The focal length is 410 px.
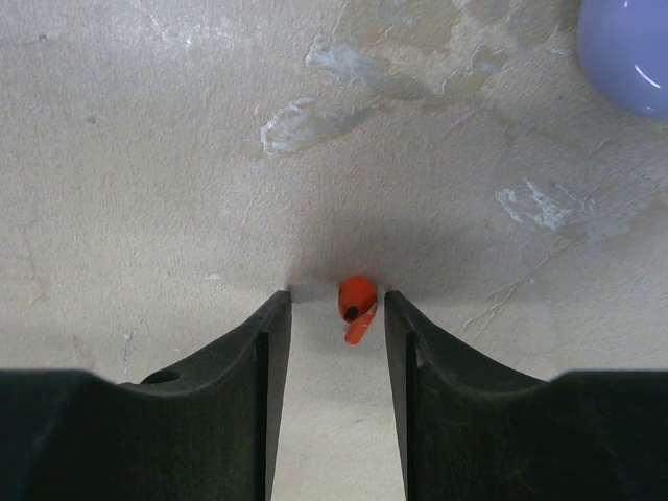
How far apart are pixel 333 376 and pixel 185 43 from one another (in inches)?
5.25

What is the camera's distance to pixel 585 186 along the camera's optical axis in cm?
12.4

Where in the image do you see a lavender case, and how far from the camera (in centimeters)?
[625,52], 9.0 centimeters

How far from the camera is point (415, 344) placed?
94 mm

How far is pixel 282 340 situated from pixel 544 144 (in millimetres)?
96

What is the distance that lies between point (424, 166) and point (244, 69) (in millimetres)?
58

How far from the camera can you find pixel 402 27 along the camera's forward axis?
104mm

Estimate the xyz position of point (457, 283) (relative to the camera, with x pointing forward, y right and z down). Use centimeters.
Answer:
(14.6, 4.2, 1.0)

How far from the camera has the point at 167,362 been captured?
178 mm

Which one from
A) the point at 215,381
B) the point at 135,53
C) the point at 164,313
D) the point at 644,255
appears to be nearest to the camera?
the point at 215,381

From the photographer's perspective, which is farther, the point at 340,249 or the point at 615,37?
the point at 340,249

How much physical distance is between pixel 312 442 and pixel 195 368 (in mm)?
144

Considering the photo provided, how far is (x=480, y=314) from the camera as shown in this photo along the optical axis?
0.502 feet

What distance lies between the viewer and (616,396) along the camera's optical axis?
0.107 ft

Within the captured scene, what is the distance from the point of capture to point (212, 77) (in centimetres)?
11.4

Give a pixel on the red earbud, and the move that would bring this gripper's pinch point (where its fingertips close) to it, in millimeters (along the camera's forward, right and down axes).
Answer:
(356, 303), offset (-7, 7, 1)

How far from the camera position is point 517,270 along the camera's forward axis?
14.2 cm

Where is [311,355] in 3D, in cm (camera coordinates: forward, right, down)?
(17.0, -1.2, 4.1)

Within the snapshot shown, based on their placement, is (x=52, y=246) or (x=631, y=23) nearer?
(x=631, y=23)
